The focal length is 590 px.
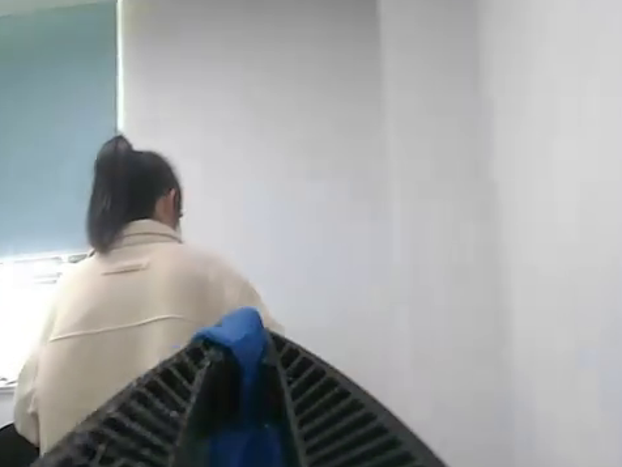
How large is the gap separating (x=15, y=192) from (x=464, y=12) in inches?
72.33

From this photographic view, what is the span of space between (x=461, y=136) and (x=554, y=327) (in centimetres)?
55.4

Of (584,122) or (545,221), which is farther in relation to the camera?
(545,221)

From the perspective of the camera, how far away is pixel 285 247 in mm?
1872

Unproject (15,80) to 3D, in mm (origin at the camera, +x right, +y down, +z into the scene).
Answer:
(-1240, -641, 2435)

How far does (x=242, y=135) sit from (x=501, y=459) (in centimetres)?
121.0

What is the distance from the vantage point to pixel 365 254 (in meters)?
1.822

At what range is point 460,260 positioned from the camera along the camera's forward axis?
5.059 feet

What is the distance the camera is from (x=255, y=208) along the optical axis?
6.258 ft

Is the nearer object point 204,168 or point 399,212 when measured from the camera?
point 399,212

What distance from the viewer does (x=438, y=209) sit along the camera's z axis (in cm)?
156.2

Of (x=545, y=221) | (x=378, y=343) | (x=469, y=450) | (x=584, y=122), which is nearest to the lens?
(x=584, y=122)

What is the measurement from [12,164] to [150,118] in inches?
30.51

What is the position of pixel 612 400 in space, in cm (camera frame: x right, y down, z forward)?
(51.7, 28.8, 105.4)

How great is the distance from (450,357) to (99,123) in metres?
1.623

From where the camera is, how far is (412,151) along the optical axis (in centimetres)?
159.0

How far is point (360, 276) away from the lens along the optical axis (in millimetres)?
1817

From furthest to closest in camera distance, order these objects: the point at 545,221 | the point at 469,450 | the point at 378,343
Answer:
the point at 378,343
the point at 469,450
the point at 545,221

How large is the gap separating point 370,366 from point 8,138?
1.757m

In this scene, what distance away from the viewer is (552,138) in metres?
1.204

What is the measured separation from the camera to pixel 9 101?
95.63 inches

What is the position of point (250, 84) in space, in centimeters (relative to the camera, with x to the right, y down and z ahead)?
(-20.2, -49.5, 196.3)

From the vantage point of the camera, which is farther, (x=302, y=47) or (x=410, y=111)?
(x=302, y=47)
